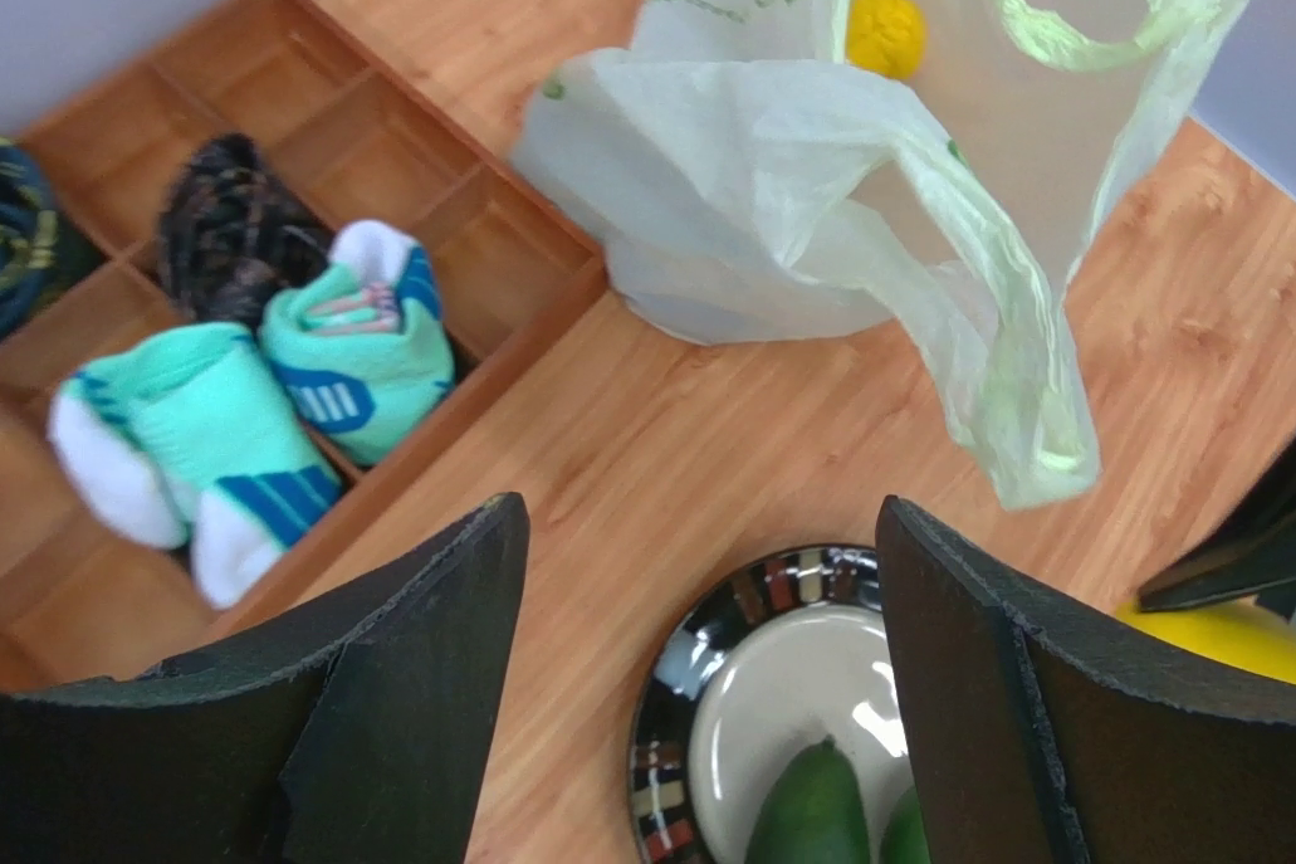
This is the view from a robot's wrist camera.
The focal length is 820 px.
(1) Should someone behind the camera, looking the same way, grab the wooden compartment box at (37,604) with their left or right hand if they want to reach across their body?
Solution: right
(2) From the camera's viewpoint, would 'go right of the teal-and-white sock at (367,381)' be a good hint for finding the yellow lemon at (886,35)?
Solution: yes
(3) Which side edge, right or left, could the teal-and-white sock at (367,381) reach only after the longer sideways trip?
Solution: right
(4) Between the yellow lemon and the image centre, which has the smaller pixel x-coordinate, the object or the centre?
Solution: the centre
